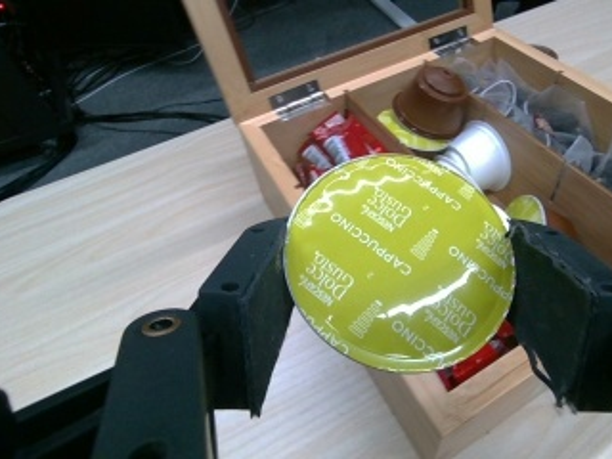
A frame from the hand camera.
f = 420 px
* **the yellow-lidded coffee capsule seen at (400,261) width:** 5 cm.
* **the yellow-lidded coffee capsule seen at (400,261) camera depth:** 8 cm.
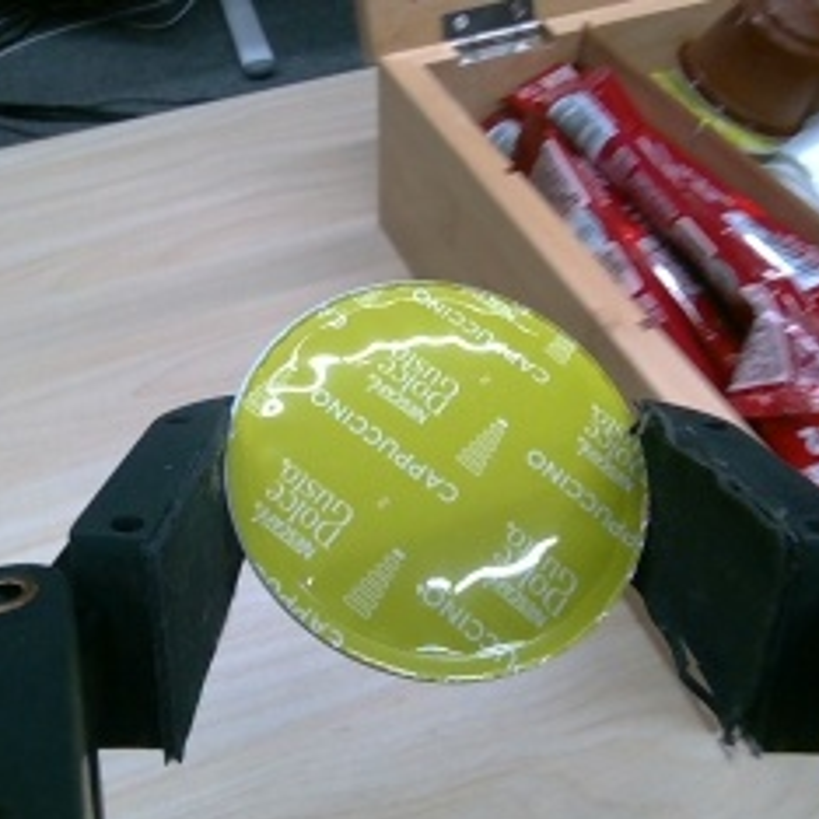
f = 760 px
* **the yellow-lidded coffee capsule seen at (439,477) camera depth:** 8 cm.
